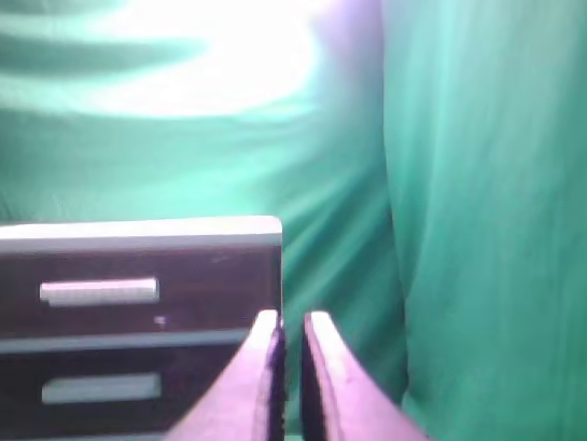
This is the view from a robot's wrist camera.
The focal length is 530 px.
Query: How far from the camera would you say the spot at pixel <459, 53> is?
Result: Roughly 49.1 centimetres.
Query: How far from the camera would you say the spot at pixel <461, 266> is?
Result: Roughly 53.1 centimetres.
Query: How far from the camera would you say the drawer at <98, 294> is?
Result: Roughly 48.5 centimetres.
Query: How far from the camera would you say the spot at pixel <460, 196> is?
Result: Roughly 51.6 centimetres.
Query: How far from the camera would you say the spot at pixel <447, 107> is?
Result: Roughly 52.0 centimetres.
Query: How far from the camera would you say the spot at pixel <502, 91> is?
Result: Roughly 43.1 centimetres.
